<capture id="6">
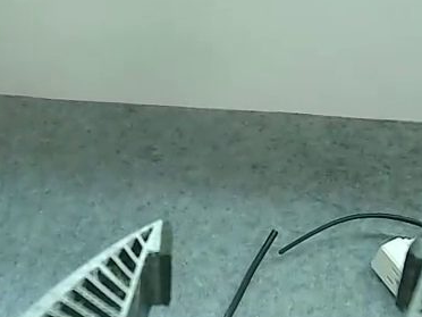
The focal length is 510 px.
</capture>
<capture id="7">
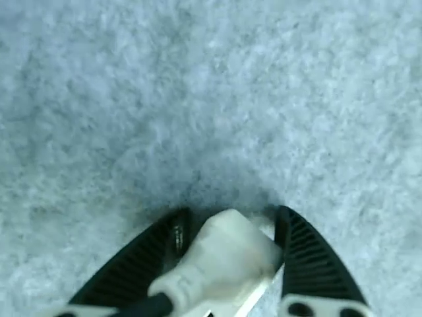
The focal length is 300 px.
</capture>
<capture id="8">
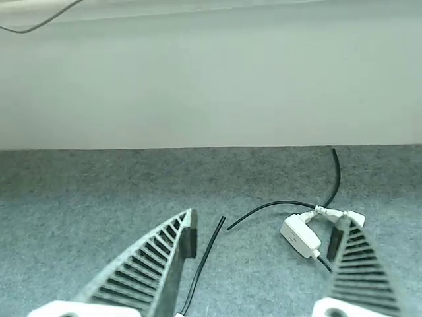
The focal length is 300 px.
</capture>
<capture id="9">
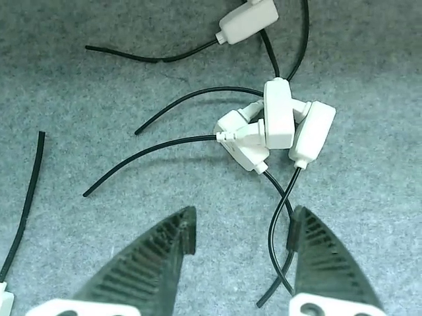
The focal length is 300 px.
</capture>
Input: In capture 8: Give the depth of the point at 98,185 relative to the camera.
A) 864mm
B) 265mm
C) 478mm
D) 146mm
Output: C) 478mm
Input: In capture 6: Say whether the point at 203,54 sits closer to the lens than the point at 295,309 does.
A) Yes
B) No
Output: B) No
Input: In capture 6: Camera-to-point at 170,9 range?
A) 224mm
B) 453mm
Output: B) 453mm
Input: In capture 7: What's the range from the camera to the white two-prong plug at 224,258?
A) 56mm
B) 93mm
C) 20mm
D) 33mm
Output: B) 93mm
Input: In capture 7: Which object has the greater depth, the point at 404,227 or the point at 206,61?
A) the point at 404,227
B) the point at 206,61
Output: A) the point at 404,227
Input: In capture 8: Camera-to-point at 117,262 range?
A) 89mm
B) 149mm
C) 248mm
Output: A) 89mm
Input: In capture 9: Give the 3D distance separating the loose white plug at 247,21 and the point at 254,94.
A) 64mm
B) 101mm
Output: A) 64mm
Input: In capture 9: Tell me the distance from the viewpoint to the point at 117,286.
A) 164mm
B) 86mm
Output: B) 86mm
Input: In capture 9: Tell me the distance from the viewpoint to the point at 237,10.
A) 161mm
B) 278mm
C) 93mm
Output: B) 278mm
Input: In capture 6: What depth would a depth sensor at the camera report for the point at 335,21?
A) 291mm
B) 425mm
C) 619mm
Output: B) 425mm
